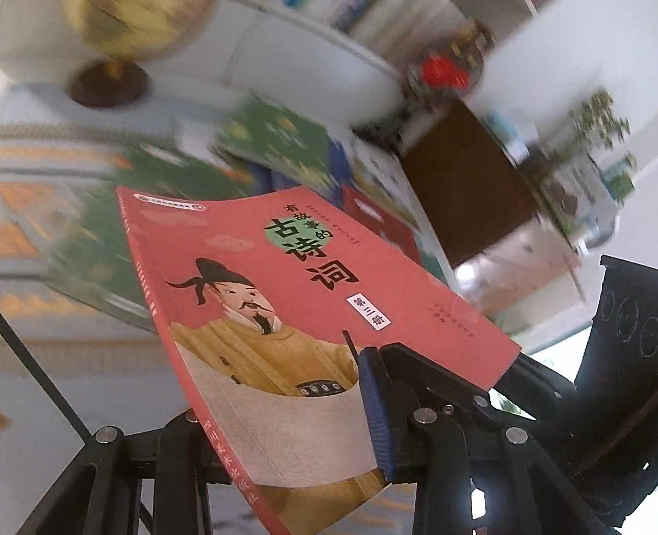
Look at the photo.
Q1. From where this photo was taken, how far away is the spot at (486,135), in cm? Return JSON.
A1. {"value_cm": 61.4}

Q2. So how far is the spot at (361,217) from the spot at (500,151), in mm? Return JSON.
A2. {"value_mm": 403}

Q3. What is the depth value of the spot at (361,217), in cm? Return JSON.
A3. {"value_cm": 46.2}

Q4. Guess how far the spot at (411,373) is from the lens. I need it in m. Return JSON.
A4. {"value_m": 0.124}

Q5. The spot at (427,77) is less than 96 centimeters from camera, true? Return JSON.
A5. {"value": true}

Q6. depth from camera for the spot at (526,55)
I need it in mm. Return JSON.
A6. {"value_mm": 552}

